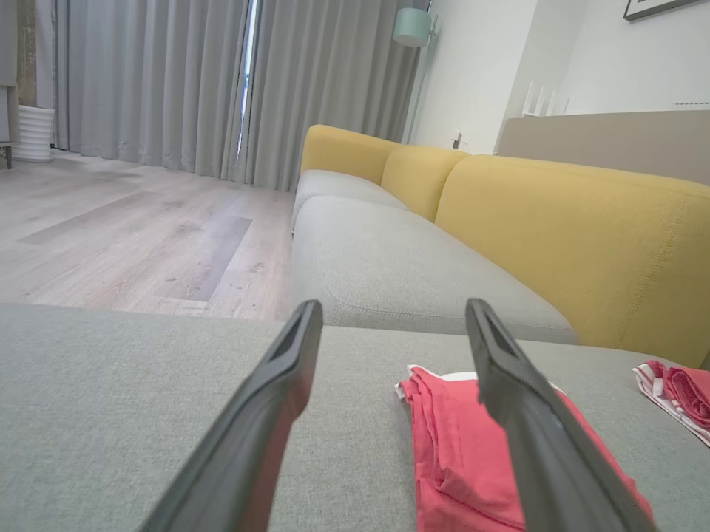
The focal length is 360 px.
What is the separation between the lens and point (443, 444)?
0.215m

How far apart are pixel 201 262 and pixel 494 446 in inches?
58.16

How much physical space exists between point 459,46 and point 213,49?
6.779 feet

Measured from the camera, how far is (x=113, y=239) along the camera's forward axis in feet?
5.131

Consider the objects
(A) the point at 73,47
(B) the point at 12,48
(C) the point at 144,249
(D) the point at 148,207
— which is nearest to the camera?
(C) the point at 144,249

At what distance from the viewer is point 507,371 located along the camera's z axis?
0.073 meters

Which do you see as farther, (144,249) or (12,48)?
(12,48)

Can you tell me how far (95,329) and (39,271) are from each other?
44.08 inches

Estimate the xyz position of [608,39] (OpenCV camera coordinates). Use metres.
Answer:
(1.145, -1.035, 1.535)

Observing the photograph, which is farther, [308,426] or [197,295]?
[197,295]

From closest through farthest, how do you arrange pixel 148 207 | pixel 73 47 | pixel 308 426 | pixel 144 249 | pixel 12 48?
pixel 308 426, pixel 144 249, pixel 148 207, pixel 12 48, pixel 73 47

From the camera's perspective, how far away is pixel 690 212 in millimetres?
618

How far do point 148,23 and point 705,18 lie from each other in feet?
12.039

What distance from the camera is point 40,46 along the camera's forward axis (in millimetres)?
2853

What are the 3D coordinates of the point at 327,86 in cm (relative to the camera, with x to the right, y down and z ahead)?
(-24.9, -164.8, 341.8)

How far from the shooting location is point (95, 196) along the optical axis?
211.1 cm

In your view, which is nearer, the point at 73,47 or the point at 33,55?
the point at 33,55

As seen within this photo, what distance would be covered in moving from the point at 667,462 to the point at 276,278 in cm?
136.7

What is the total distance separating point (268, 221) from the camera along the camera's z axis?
2380 millimetres

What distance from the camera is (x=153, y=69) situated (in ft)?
10.510

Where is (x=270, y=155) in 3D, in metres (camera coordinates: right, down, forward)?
(-0.789, -1.039, 3.540)

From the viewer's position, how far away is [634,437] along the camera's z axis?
1.002ft

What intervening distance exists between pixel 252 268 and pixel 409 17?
246.2 centimetres
